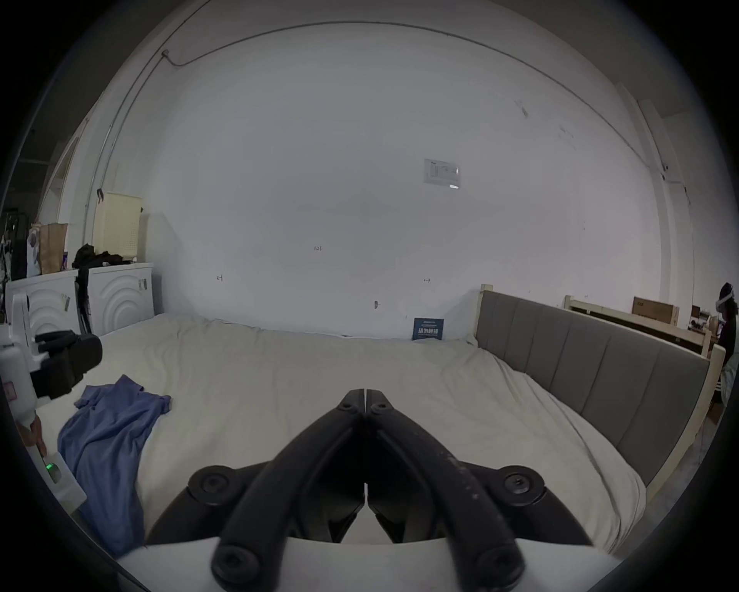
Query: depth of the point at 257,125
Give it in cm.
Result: approx. 100.8 centimetres
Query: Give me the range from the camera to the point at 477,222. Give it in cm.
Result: approx. 112.8 centimetres
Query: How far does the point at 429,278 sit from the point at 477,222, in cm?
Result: approx. 44.9 centimetres
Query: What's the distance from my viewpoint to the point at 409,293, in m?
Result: approx. 1.180 metres
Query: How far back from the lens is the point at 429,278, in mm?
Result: approx. 1171 millimetres
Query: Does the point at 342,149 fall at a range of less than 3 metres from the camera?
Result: yes
